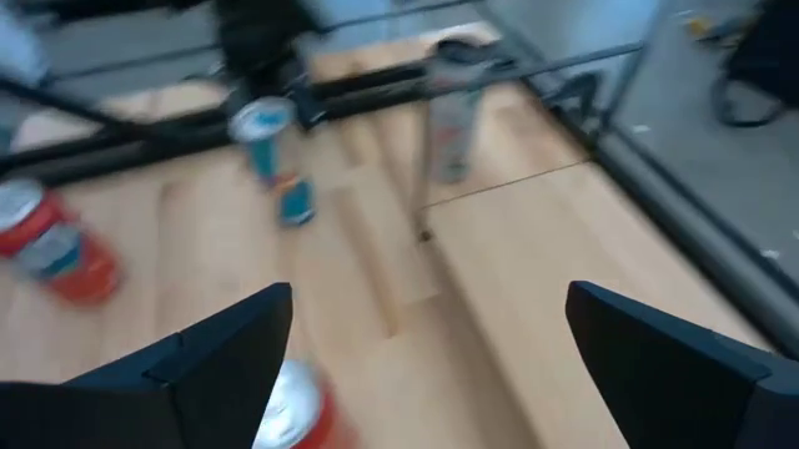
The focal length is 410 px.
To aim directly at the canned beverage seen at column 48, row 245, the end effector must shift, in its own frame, down.
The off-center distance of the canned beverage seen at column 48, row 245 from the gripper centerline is 306 mm left.
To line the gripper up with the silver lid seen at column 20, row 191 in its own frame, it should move 326 mm left and 34 mm down.
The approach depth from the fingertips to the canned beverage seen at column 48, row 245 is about 213 mm.
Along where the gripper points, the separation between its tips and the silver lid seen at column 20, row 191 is 227 mm.
